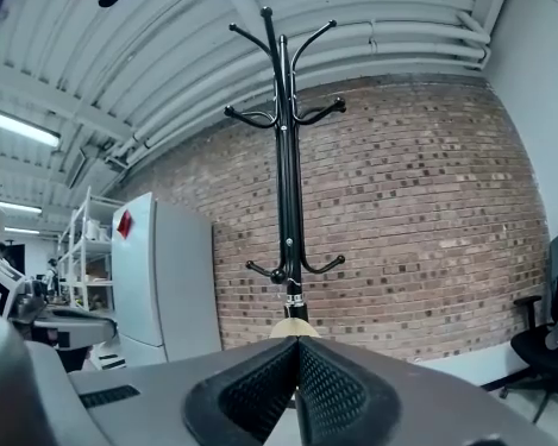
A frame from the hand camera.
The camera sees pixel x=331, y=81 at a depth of 129.6 cm.
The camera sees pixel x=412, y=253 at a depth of 87.5 cm.
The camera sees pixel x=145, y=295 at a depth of 80.9 cm.
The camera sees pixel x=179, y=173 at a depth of 173.8 cm.
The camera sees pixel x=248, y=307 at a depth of 121.1 cm.
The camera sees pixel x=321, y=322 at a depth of 100.2 cm.
